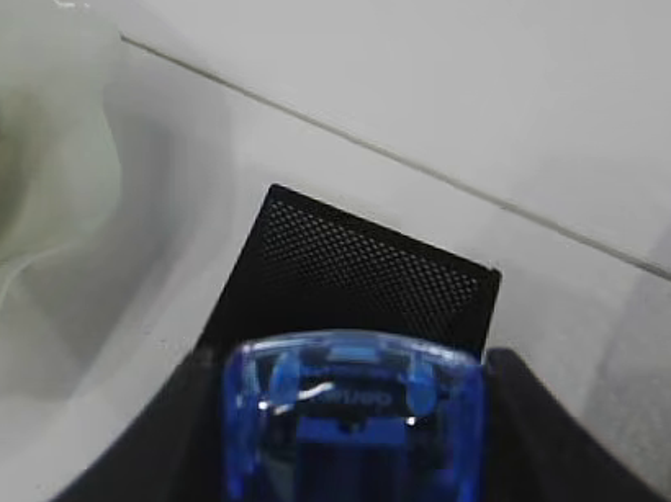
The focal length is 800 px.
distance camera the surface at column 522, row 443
9.0 cm.
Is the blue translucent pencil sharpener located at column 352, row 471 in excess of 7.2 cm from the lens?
Yes.
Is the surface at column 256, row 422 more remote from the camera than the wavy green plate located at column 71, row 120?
No.
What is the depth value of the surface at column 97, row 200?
29.4 cm.
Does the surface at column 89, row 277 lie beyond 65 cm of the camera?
No.
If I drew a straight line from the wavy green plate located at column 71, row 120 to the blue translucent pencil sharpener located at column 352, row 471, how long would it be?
24.6 cm.
